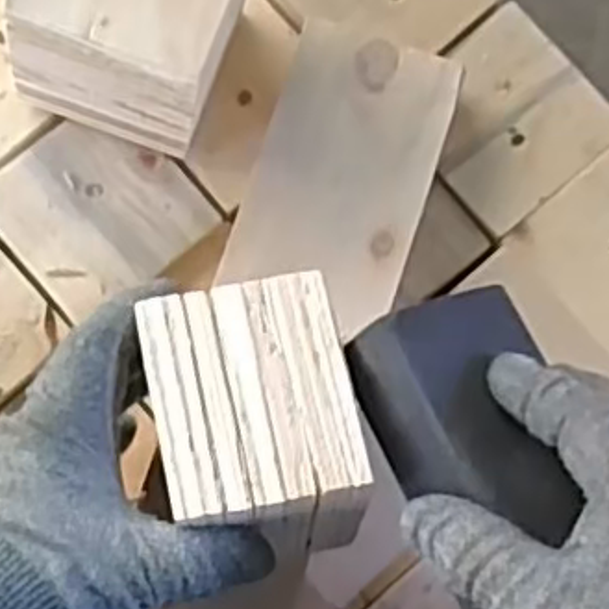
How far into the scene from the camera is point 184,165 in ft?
1.78

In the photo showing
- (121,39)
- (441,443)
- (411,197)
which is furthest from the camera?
(411,197)

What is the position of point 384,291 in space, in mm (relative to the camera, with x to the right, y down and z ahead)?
(38, -5, 523)

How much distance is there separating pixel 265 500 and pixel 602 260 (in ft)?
0.83

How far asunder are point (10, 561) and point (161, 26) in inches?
9.63

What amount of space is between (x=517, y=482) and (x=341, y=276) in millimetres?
164

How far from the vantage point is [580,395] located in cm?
38.3

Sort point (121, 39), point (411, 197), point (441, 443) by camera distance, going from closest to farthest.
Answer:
point (441, 443) → point (121, 39) → point (411, 197)

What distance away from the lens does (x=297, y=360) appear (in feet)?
1.33

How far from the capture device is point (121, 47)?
1.553 feet

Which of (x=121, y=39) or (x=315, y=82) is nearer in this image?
(x=121, y=39)

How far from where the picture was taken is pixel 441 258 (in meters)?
0.55

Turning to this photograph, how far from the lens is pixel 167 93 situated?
493 mm

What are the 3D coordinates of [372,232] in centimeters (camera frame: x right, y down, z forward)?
(3.2, -3.3, 52.7)

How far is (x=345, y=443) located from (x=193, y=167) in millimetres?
206

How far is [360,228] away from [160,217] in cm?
9.8

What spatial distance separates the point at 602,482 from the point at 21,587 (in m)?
0.20

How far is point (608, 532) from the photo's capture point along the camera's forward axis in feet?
1.15

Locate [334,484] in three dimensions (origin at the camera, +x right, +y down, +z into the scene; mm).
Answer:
(11, 66, 384)

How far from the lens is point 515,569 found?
0.35 meters

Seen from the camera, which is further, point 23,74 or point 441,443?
point 23,74

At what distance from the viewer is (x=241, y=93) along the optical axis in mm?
562
